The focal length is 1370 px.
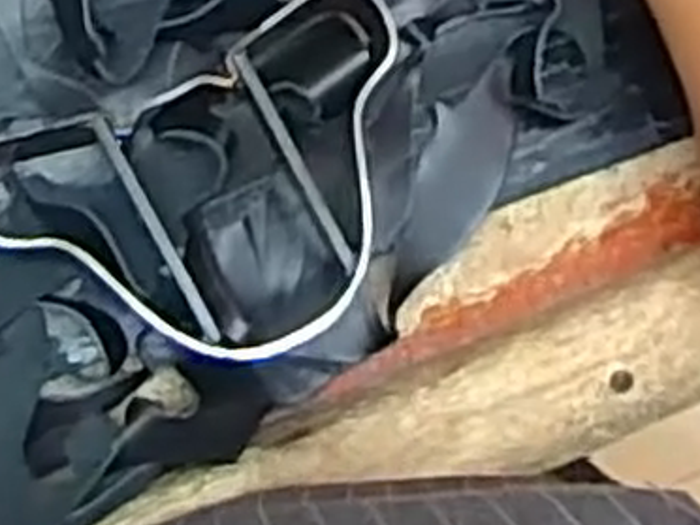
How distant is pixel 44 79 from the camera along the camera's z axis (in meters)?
0.43

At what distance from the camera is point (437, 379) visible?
1.455 ft

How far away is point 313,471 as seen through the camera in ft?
1.37

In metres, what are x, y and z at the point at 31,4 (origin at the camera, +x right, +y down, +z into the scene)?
(-0.103, -0.083, 0.428)

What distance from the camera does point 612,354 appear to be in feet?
1.45

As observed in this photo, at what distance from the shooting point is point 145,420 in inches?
15.96

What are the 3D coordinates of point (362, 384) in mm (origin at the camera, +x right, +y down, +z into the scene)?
(3, 39, 448)

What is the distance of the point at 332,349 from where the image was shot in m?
0.44

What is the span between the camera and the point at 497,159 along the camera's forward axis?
1.488 ft

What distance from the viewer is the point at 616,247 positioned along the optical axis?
1.554 ft

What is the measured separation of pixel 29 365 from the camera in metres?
0.42

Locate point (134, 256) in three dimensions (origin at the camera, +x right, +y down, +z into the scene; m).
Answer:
(-0.067, -0.002, 0.421)
